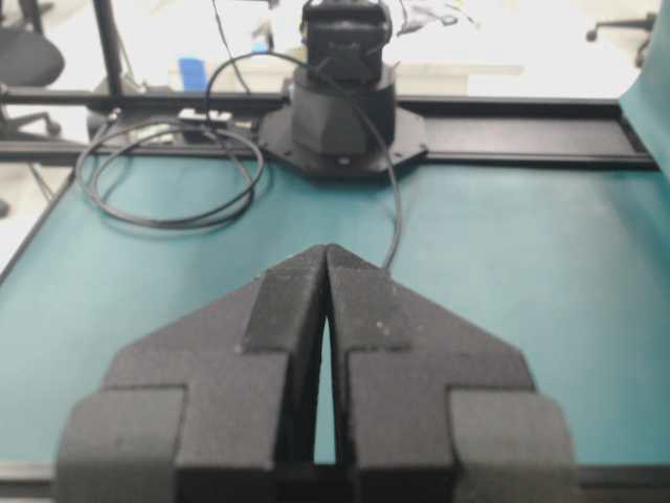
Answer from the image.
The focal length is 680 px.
Distance of point column 648, row 292 from the lens? Answer in inches. Round it. Just the number.
Answer: 19
Distance of point column 578, row 116 from the lens? Answer in inches. Round it. Just the number.
Answer: 28
Distance of point column 557, row 256 from the lens? Answer in inches. Round it. Just the number.
Answer: 21
